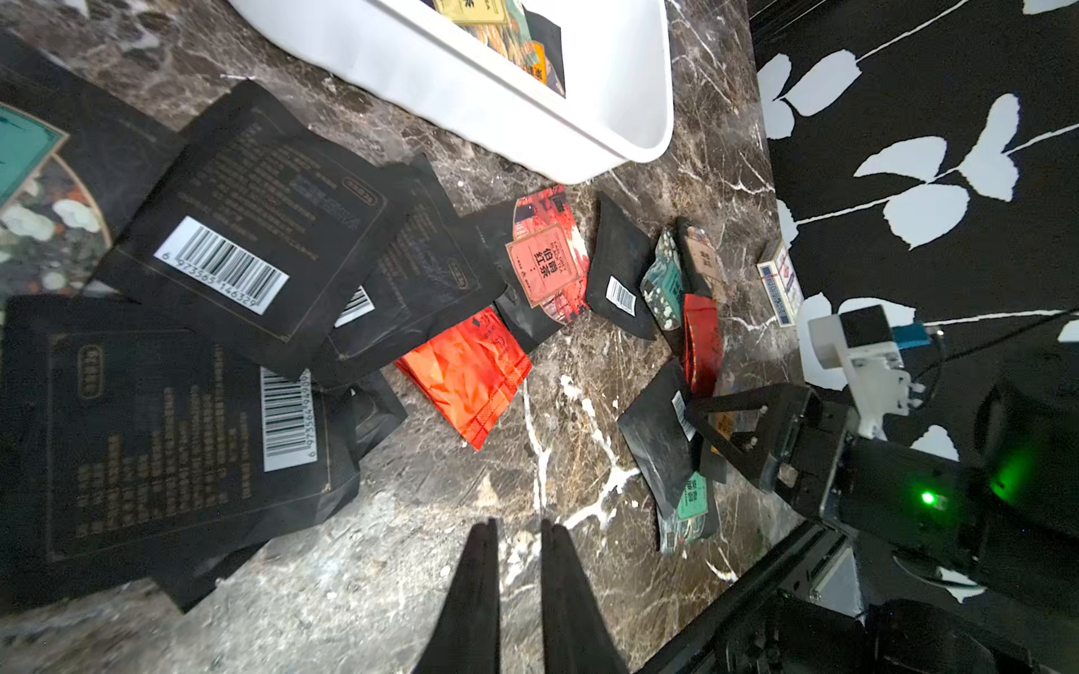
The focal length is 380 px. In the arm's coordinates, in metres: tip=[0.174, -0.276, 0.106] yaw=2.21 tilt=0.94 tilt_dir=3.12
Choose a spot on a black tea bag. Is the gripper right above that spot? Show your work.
Black tea bag: at (256, 237)
Going straight down, the gripper lands at: (393, 489)
Error right in the picture: about -0.062 m
Error up in the picture: about 0.088 m
Picture right, in the arm's axes = (cos(yaw), sin(yaw)) = (cos(2.21), sin(2.21)) = (-0.597, 0.803)
Picture up, in the arm's axes = (-sin(yaw), cos(yaw)) = (-0.803, -0.597)
Move = error right * picture right + error up * picture up = -0.062 * (-0.597, 0.803) + 0.088 * (-0.803, -0.597) = (-0.034, -0.102) m
Target = tip + move = (0.174, -0.276) + (-0.034, -0.102) = (0.140, -0.378) m
Distance to move = sqrt((-0.034)^2 + (-0.102)^2) = 0.108 m
Lined up (within 0.02 m)? 0.108 >= 0.02, so no
